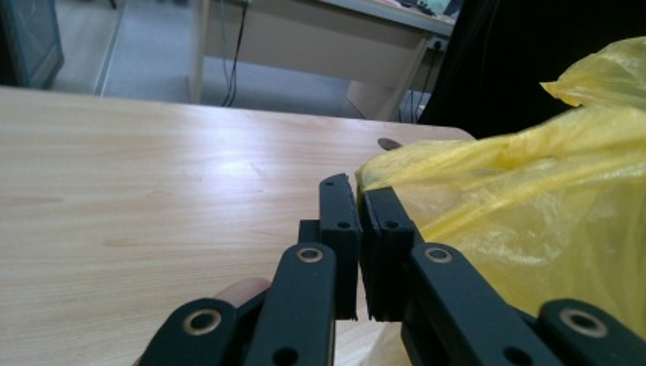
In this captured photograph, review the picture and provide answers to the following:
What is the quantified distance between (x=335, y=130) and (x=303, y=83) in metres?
1.923

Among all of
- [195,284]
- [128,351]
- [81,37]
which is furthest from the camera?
[81,37]

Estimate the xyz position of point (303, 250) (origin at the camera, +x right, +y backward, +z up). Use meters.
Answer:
(-0.004, -0.073, -0.015)

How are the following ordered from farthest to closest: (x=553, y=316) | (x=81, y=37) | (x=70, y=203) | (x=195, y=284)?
(x=81, y=37)
(x=70, y=203)
(x=195, y=284)
(x=553, y=316)

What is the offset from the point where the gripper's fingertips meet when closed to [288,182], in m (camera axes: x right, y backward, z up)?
(-0.049, -0.272, 0.009)

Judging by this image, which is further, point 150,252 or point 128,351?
point 150,252

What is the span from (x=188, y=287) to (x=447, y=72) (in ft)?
5.096

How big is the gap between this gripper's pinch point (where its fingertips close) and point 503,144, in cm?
7.6

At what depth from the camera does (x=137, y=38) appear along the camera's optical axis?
2.203m

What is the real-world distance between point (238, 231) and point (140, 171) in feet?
0.395

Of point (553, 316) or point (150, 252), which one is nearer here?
point (553, 316)

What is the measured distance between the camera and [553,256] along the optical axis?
124 mm

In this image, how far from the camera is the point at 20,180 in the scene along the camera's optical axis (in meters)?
0.278

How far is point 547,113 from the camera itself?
4.060ft

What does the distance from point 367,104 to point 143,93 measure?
1.337m

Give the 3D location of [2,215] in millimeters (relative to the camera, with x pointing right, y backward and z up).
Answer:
(-242, -248, -25)

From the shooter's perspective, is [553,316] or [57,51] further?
[57,51]

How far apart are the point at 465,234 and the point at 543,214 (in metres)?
0.030

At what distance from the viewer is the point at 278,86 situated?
2.156 metres

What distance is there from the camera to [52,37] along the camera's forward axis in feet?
4.647

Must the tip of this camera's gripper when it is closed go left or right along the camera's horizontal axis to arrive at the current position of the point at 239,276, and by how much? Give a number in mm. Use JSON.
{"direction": "left", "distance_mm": 77}

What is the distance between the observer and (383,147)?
0.535 meters

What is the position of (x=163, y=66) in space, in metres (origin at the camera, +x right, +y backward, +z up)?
(-0.963, -1.990, 0.707)

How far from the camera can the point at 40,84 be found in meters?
1.295

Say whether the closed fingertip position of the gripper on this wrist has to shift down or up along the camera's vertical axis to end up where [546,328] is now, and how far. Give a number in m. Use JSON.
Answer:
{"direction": "down", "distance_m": 0.017}

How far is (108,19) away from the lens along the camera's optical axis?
91.24 inches

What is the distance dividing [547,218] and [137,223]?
28.8 cm
